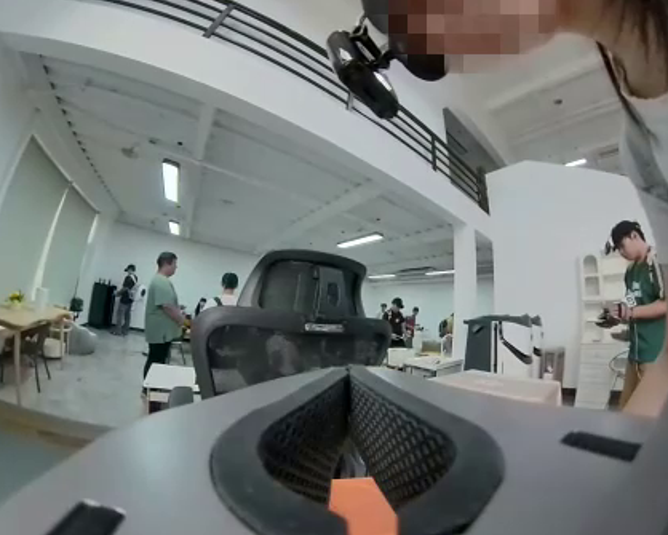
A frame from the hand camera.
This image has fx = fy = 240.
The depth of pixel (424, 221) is 3.697 meters.
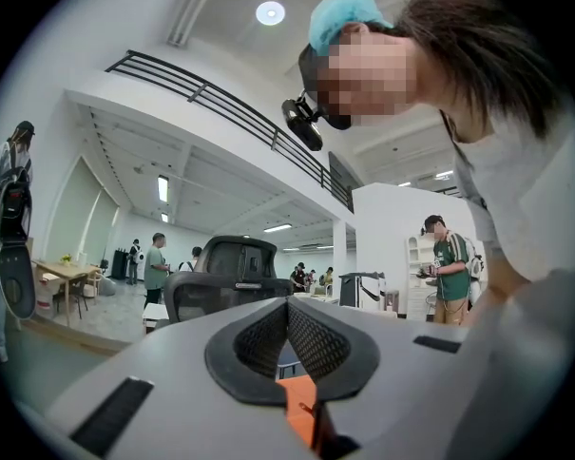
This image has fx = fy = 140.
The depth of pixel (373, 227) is 3.442 meters.
